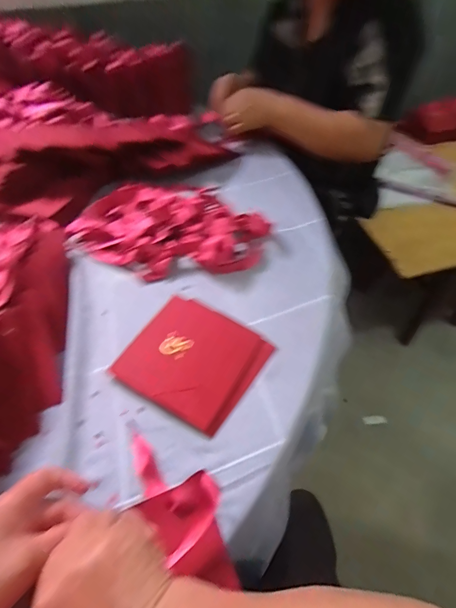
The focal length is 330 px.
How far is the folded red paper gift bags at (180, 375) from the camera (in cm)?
40.2
